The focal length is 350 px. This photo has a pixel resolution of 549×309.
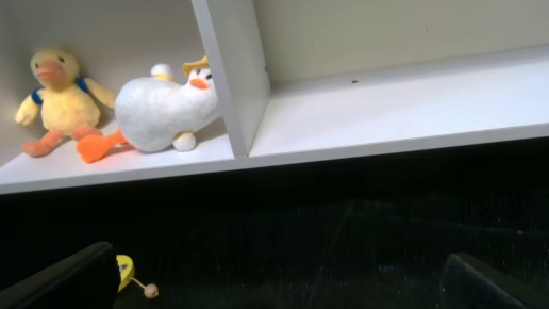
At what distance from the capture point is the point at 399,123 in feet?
1.05

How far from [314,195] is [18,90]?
1.321 feet

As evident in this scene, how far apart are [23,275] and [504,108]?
51.6 cm

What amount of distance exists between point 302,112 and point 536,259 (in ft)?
0.82

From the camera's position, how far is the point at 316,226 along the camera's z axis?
0.35 m

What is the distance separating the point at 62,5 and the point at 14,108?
0.14 metres

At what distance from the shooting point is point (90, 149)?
0.38 metres

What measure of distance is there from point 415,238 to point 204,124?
22.9 cm

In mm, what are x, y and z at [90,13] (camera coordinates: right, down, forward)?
(-237, -182, 449)

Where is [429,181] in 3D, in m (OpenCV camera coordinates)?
(0.169, 0.029, 0.374)

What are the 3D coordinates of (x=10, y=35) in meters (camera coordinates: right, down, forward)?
(-0.341, -0.154, 0.453)

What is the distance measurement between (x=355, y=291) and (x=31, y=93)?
18.85 inches

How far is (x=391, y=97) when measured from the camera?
0.38m

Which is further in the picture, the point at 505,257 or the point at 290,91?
the point at 290,91

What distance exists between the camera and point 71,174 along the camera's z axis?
0.36m

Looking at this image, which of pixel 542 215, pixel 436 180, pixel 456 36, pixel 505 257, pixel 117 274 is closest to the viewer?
pixel 117 274

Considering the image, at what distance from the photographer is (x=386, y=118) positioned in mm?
335

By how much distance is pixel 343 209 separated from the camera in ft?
1.20

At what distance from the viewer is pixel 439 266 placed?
28.2 cm

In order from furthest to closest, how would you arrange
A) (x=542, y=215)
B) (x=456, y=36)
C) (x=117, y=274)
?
(x=456, y=36) > (x=542, y=215) > (x=117, y=274)

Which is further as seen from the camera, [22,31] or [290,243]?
[22,31]

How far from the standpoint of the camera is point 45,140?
42.8 cm

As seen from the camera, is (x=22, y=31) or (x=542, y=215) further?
(x=22, y=31)
